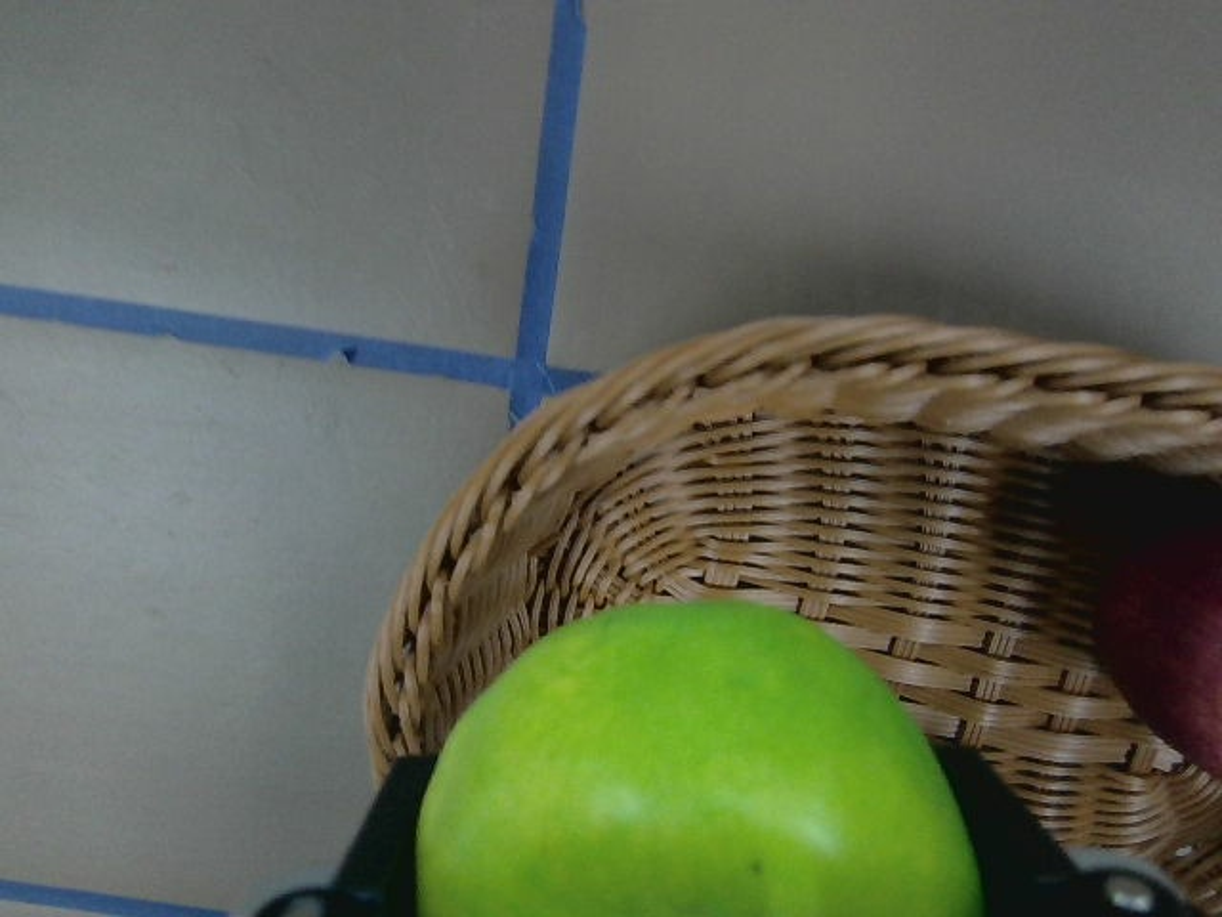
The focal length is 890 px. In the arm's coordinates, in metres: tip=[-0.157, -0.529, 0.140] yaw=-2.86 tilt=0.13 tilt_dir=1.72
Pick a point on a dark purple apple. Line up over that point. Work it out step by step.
Dark purple apple: at (1159, 610)
Where the gripper would land: (680, 778)
Error right in the image: about 0.142 m
Error up in the image: about -0.011 m, ignoring height (the point only appears above the landing spot because of the viewpoint)
Image right, in the arm's axes = (cos(yaw), sin(yaw)) = (cos(-2.86), sin(-2.86)) = (-0.961, -0.278)
Image up, in the arm's axes = (-sin(yaw), cos(yaw)) = (0.278, -0.961)
Move = error right * image right + error up * image up = 0.142 * (-0.961, -0.278) + (-0.011) * (0.278, -0.961) = (-0.140, -0.029) m
Goal = tip + move = (-0.157, -0.529) + (-0.140, -0.029) = (-0.297, -0.558) m
Length of the move = sqrt((-0.140)^2 + (-0.029)^2) = 0.143 m
Lined up before moving (within 0.02 m)? 0.143 >= 0.02, so no
